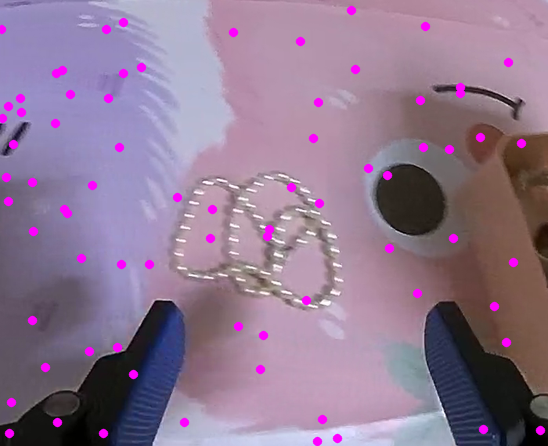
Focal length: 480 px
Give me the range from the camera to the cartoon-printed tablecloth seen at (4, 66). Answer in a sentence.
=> It's roughly 24.6cm from the lens.
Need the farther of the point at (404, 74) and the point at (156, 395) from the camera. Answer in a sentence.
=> The point at (404, 74) is further away.
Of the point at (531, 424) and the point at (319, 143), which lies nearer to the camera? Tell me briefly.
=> The point at (531, 424), it seems.
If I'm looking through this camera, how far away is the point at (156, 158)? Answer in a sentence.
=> It's roughly 23.5cm from the lens.
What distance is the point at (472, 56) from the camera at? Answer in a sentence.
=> I'd say 29.9cm.
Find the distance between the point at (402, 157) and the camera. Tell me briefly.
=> 25.6cm, roughly.
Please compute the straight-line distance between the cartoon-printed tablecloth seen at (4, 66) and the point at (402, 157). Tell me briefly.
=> Approximately 24.0cm.
